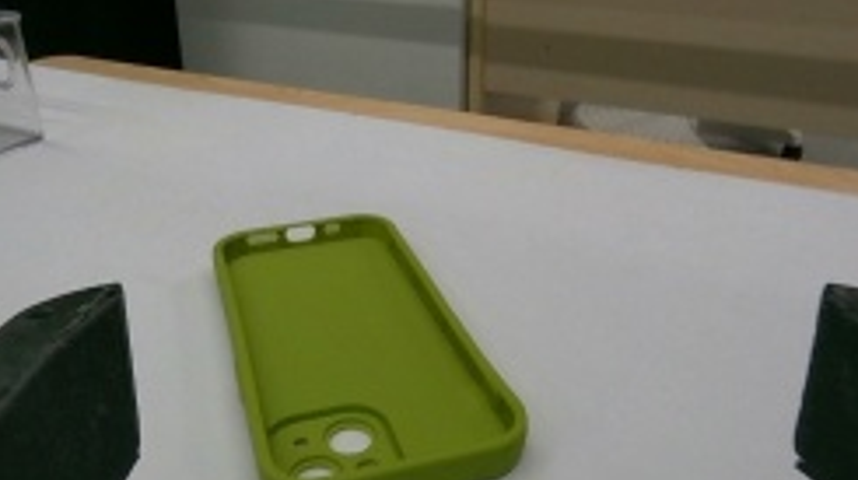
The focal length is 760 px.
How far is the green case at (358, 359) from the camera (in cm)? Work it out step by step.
True span ≈ 7.7 cm
Edge pixels: (238, 386), (467, 335)
Span in the image = √((467 - 238)² + (386 - 335)²) = 235 px
Distance = focal length · true span / span in the image = 760 · 7.7 / 235 = 24.9 cm
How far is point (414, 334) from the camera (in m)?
0.270
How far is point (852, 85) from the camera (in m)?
1.277
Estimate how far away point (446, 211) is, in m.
0.361
